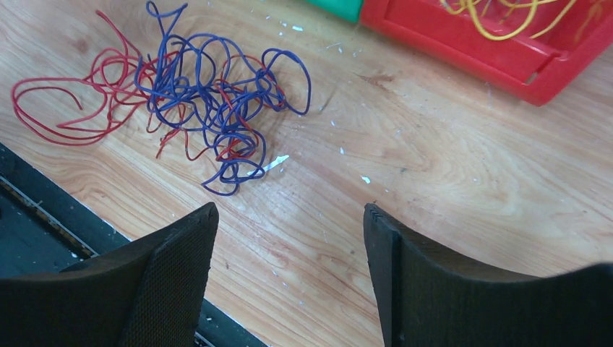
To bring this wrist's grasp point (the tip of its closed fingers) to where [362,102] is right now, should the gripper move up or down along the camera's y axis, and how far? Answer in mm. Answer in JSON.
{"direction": "up", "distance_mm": 69}

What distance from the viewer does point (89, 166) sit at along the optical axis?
10.36 inches

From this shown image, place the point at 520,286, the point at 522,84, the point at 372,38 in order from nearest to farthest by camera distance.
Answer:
the point at 520,286, the point at 522,84, the point at 372,38

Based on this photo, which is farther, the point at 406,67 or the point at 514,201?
the point at 406,67

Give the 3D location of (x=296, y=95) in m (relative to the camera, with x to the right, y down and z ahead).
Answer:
(-0.006, -0.057, 0.231)

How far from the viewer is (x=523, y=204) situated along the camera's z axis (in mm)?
195

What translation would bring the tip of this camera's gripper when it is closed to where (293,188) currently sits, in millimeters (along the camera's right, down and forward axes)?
(-1, -8, 76)

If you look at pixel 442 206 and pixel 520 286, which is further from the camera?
pixel 442 206

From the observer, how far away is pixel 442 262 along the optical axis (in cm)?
7.9

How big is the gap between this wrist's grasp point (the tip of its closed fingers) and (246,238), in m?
0.093

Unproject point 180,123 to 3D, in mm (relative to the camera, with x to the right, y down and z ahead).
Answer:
(-99, -38, 248)

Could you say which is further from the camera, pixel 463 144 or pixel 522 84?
pixel 463 144

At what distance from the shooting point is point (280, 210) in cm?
22.6

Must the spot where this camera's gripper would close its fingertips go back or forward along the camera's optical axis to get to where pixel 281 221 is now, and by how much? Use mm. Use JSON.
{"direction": "forward", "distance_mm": 76}

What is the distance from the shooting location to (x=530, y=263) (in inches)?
7.52

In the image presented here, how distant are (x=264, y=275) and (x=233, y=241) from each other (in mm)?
33

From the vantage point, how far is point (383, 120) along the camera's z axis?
0.217m

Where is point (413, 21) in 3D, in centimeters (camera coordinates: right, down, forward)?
(6.4, -8.8, 18.1)

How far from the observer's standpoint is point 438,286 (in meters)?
0.069

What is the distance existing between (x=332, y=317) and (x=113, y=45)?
287 mm

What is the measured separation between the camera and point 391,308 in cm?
10.3

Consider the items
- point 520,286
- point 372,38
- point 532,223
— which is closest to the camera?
point 520,286

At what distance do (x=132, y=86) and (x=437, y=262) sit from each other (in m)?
0.273

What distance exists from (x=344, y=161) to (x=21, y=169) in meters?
0.297

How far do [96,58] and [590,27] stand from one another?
0.346 metres

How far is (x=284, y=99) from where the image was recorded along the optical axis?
0.761 feet

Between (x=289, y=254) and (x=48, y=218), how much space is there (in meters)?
0.223
